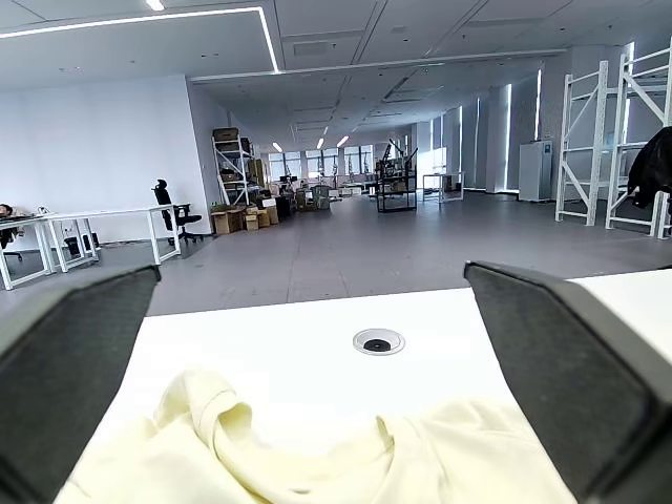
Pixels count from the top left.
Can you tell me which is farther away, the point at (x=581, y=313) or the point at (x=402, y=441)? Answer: the point at (x=402, y=441)
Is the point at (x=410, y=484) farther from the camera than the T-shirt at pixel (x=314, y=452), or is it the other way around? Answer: the T-shirt at pixel (x=314, y=452)
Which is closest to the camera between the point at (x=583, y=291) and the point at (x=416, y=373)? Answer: the point at (x=583, y=291)
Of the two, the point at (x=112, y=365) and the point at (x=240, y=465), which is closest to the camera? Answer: the point at (x=112, y=365)
